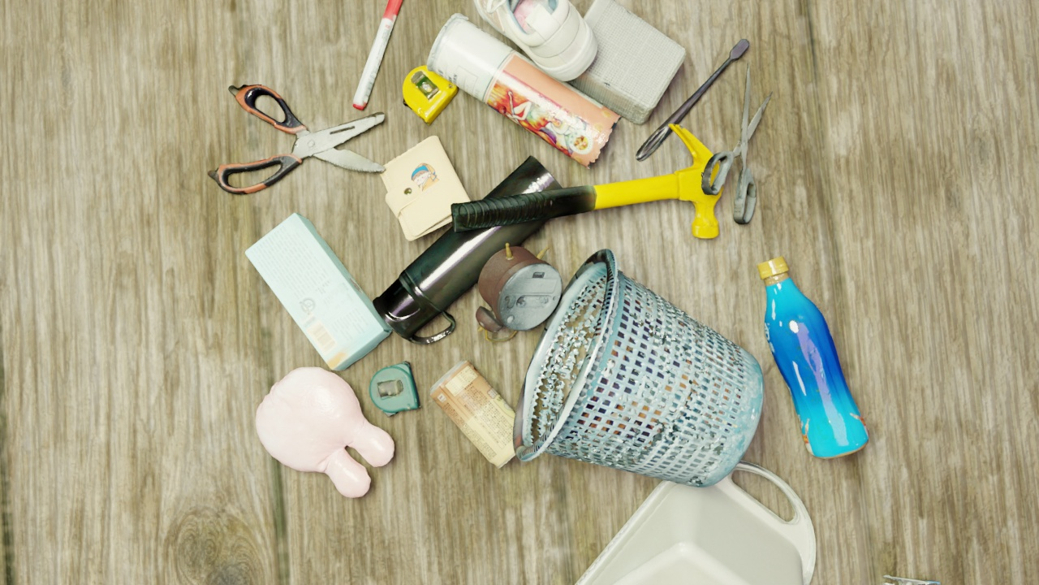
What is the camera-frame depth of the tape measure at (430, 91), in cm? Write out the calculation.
Opposite edges: (407, 74), (445, 108)
Real span across the line of sight ≈ 5.9 cm
Apparent span = √((445 - 407)² + (108 - 74)²) = 51 px
Focal length ≈ 740 px
Depth = focal length × real span / apparent span = 740 × 5.9 / 51 = 85.6 cm
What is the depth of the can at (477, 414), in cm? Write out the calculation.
Opposite edges: (442, 375), (515, 456)
Real span across the line of sight ≈ 12.1 cm
Apparent span = √((515 - 442)² + (456 - 375)²) = 109 px
Depth = focal length × real span / apparent span = 740 × 12.1 / 109 = 82.1 cm
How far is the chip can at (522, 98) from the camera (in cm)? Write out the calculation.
Opposite edges: (436, 35), (607, 142)
Real span across the line of sight ≈ 22.4 cm
Apparent span = √((607 - 436)² + (142 - 35)²) = 202 px
Depth = focal length × real span / apparent span = 740 × 22.4 / 202 = 82.1 cm
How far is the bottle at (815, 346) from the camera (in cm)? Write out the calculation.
Opposite edges: (770, 260), (843, 456)
Real span across the line of sight ≈ 22.7 cm
Apparent span = √((843 - 770)² + (456 - 260)²) = 209 px
Depth = focal length × real span / apparent span = 740 × 22.7 / 209 = 80.4 cm
